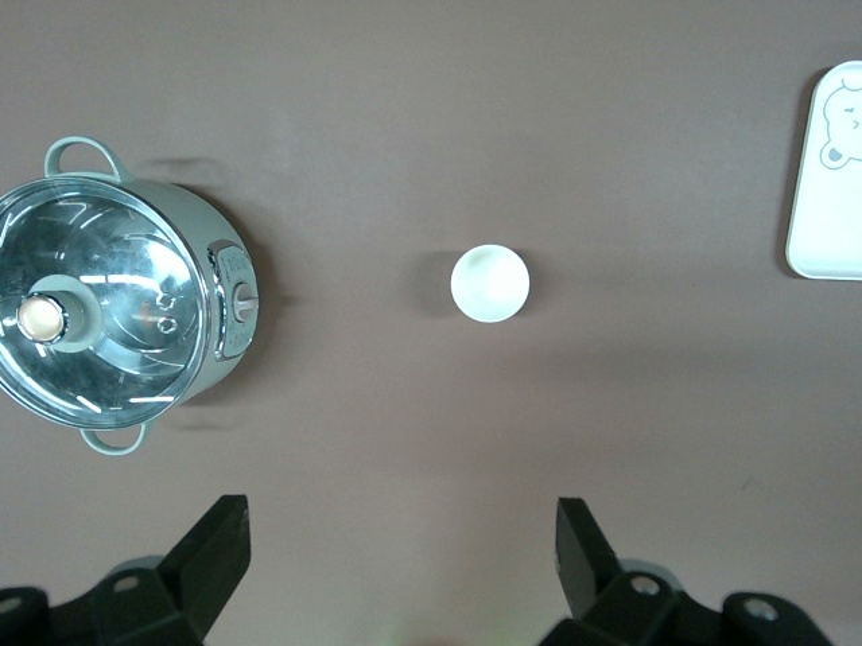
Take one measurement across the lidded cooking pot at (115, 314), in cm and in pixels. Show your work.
Physical size ≈ 26.3 cm
Opposite edges: (38, 413), (176, 186)
Apparent size = sqrt((176 - 38)^2 + (413 - 186)^2) = 266 px
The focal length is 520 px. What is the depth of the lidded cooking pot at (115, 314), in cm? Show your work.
Distance from the camera = focal length * physical size / apparent size = 520 * 26.3 / 266 = 51.4 cm
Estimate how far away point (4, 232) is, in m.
0.482
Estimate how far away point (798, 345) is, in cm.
59.4
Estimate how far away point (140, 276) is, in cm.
55.1
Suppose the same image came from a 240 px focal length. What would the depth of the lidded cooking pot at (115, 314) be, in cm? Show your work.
Distance from the camera = focal length * physical size / apparent size = 240 * 26.3 / 266 = 23.7 cm
